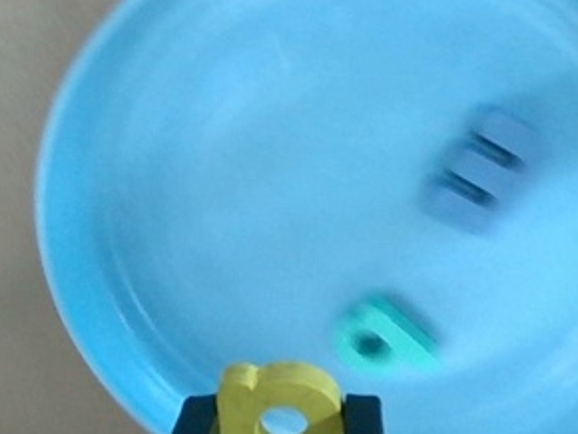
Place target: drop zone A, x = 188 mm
**Question:** Tell me how far into the scene the spot at pixel column 188, row 52 sits, measured from the camera. Use a full sentence.
**Answer:** The camera is 21.7 centimetres from the spot at pixel column 188, row 52.

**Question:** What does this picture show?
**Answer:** A gripper holds a yellow letter-like piece above a round blue dish containing a teal piece and a blue piece.

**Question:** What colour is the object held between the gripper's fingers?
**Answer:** The held object is yellow.

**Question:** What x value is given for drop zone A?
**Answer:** 188 mm

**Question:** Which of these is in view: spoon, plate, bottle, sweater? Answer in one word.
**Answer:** Plate

**Question:** What is the distance between the camera and the round bright blue shallow plate @ column 188, row 80? Tell me briefly.
**Answer:** Roughly 22.2 centimetres from the viewpoint.

